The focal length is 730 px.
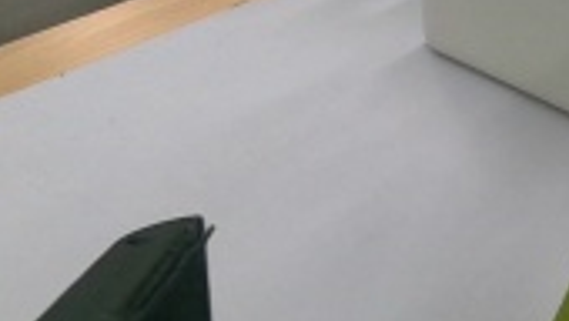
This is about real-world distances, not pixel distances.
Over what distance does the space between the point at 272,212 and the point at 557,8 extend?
165 millimetres

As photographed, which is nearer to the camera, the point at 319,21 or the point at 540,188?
the point at 540,188

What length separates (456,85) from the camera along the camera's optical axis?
399 mm

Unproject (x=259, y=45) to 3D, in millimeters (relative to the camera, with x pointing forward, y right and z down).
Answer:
(450, -13, -69)

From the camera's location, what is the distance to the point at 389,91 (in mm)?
399

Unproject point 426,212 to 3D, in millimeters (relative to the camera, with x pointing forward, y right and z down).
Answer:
(321, 64, 23)

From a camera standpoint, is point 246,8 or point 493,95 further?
point 246,8

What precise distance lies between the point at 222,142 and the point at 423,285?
0.448 feet

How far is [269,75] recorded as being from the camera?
422mm

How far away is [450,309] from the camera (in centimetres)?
27.6

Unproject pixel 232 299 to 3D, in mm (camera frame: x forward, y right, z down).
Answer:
(292, -20, 56)

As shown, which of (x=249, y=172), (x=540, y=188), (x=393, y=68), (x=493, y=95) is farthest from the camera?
(x=393, y=68)

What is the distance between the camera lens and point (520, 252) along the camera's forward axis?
29.5cm

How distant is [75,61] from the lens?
1.596 ft

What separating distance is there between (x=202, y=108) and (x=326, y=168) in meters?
0.086

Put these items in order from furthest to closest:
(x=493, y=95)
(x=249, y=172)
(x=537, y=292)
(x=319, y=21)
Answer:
1. (x=319, y=21)
2. (x=493, y=95)
3. (x=249, y=172)
4. (x=537, y=292)

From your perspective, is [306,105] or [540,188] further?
[306,105]

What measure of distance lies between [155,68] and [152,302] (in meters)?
0.368

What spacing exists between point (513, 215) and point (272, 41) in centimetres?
19.9

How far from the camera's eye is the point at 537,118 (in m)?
0.369

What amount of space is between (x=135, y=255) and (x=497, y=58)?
0.330 metres

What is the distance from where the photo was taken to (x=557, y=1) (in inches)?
13.19

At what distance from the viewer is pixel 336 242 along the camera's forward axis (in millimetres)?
311
